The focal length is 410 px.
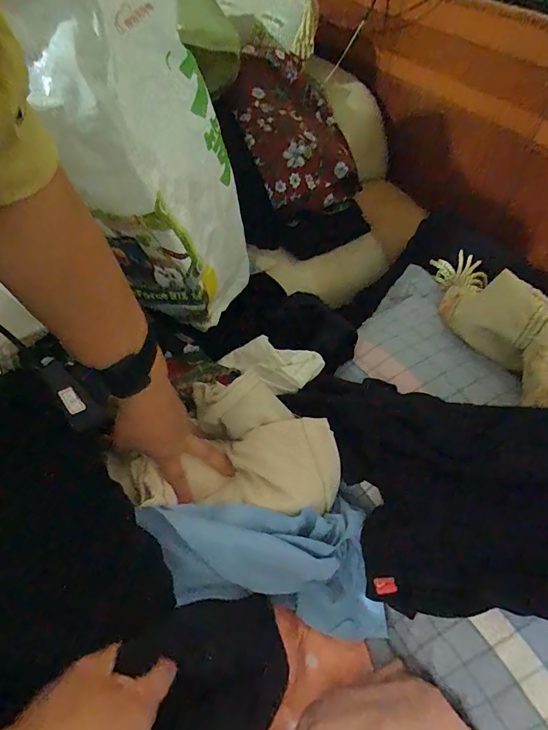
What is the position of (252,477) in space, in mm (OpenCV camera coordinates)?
(-23, 124, 447)

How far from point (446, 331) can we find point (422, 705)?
396mm

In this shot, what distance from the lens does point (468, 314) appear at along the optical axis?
1.647ft

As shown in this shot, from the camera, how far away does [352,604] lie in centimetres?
44.1

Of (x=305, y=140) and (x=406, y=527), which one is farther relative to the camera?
(x=305, y=140)

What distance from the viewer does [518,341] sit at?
47.6 cm

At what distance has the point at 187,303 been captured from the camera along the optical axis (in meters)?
0.535

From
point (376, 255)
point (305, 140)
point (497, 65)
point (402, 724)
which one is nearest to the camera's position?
point (402, 724)

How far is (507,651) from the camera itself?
361mm

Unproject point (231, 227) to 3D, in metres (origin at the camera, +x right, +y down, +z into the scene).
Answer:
(-0.060, -0.192, 0.566)

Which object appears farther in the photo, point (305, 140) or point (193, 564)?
point (305, 140)

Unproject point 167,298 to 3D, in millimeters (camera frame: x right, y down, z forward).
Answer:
(-139, -87, 533)

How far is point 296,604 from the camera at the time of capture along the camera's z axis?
1.477 feet

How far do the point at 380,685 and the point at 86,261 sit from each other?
1.513ft

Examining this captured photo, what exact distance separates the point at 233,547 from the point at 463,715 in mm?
252

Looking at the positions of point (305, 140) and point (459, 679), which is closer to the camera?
point (459, 679)

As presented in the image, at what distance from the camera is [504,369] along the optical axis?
496 mm

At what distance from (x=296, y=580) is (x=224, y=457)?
155mm

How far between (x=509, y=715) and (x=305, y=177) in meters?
0.716

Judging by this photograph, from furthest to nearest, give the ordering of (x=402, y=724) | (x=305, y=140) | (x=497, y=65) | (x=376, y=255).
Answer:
(x=376, y=255) → (x=305, y=140) → (x=497, y=65) → (x=402, y=724)

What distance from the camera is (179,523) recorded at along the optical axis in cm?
39.1

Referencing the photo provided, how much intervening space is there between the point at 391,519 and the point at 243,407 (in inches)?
7.74

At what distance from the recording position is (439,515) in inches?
16.26
